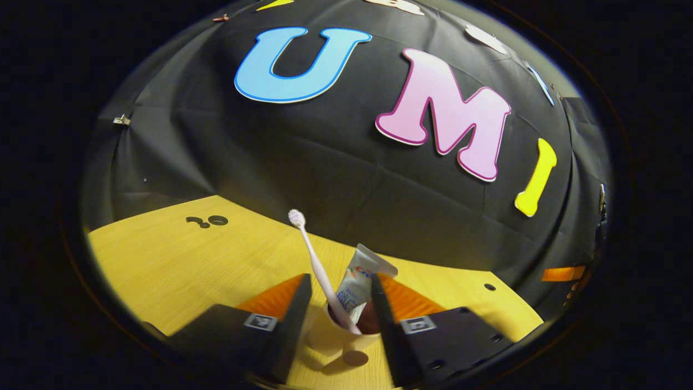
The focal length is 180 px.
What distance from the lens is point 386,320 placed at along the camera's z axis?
0.07 m

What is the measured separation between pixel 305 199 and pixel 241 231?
18.4 centimetres

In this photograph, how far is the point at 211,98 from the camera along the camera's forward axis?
1.017 feet

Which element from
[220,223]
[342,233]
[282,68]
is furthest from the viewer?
[342,233]

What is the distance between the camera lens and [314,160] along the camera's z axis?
0.38 m

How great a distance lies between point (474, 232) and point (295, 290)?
0.51 meters

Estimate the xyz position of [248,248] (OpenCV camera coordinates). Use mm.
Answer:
(-200, 124, 309)

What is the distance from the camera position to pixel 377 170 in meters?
0.38

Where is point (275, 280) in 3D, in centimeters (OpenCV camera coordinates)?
(-12.1, 16.4, 25.3)

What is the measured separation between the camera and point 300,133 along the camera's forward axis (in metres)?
0.36

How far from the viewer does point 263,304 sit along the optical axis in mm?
80

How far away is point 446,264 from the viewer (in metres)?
0.47

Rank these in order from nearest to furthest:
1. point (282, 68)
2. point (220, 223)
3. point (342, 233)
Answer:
point (282, 68) → point (220, 223) → point (342, 233)

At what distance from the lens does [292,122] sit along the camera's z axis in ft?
1.15

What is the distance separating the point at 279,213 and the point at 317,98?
346mm

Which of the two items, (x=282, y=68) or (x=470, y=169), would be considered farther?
(x=470, y=169)

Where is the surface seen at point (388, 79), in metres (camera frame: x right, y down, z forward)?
(0.092, -0.285, 0.300)

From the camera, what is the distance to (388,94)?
0.31 m

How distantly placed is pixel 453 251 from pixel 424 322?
1.615ft

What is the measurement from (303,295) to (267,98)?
0.42m

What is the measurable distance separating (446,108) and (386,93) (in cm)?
14.1

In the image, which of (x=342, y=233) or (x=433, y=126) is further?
(x=342, y=233)

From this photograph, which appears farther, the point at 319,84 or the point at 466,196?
the point at 466,196
